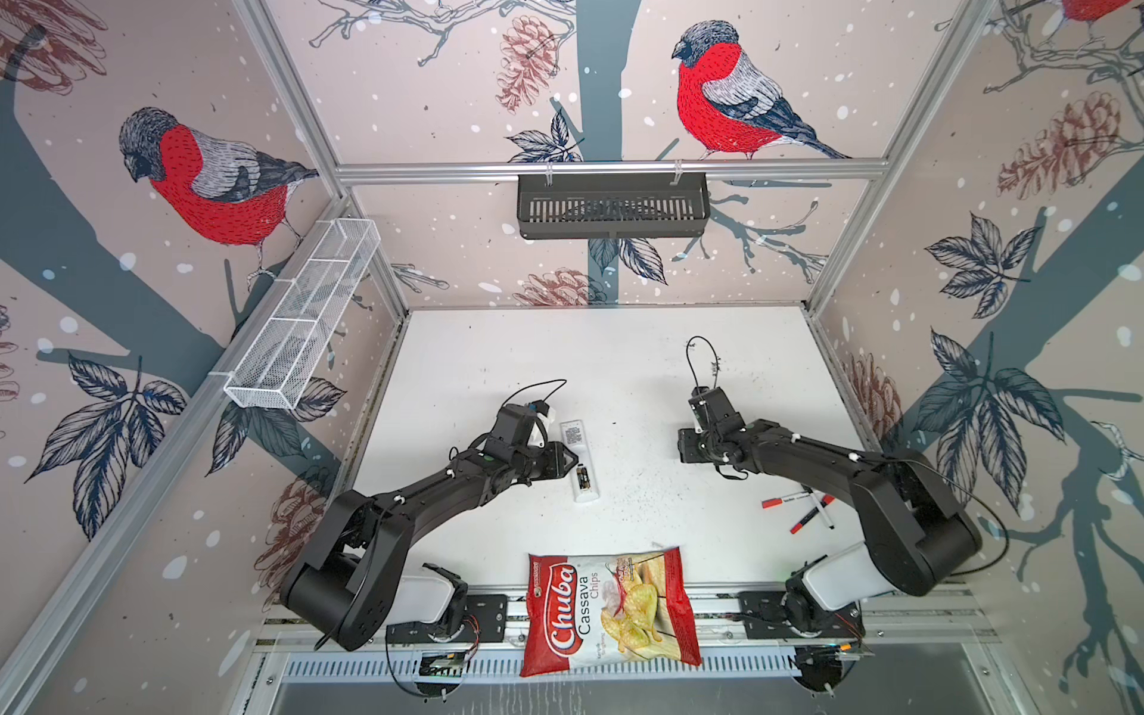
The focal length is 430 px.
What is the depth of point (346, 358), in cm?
104.6
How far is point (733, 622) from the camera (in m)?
0.74
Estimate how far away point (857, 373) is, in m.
1.08
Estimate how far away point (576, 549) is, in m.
0.83
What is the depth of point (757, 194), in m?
1.03
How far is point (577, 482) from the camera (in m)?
0.89
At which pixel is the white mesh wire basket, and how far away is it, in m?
(270, 373), 0.719 m
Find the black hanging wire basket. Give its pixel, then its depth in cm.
(619, 205), 109.3 cm
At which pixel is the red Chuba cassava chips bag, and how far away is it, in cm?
(586, 612), 71.1 cm
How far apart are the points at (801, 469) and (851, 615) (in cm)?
37.7
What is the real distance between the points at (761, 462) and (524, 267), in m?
0.81
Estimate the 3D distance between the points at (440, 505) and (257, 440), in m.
0.45
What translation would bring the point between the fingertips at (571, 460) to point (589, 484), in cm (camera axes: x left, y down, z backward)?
-3.7, 5.0, -0.4
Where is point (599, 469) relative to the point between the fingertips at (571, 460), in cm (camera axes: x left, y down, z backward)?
-5.9, 3.2, -4.3
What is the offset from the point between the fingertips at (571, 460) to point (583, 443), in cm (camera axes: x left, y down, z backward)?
-2.4, -1.7, -7.4
